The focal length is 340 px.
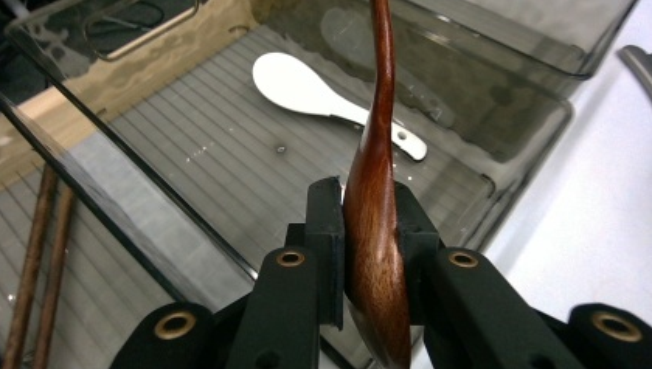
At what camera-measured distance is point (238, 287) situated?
0.189m

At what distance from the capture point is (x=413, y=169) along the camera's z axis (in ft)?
0.740

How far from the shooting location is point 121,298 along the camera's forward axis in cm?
18.6

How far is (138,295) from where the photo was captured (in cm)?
18.6

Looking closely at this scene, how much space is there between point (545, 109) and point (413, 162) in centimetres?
8.3

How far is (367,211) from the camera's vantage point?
3.27 inches

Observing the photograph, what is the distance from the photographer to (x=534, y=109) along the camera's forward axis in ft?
0.571

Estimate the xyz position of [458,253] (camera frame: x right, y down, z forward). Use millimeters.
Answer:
(29, 15, 74)

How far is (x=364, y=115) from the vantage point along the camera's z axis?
0.233 metres

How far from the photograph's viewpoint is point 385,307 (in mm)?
74

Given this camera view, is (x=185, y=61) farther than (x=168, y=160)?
Yes

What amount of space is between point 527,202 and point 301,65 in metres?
0.181

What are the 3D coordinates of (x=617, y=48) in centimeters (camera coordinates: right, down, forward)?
(24.6, -11.5, 28.2)

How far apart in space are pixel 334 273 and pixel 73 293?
0.184m

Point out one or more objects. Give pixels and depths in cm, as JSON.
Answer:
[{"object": "glossy dark-brown wooden spoon", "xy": [374, 231], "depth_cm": 8.0}, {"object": "translucent smoky plastic bin", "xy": [494, 115], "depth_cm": 19.8}, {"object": "smooth white plastic spoon", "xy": [323, 95], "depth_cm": 24.2}]

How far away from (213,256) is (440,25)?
183mm

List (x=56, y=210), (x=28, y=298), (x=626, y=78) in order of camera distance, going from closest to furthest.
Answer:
(x=28, y=298)
(x=56, y=210)
(x=626, y=78)

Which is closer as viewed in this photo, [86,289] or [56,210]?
[86,289]
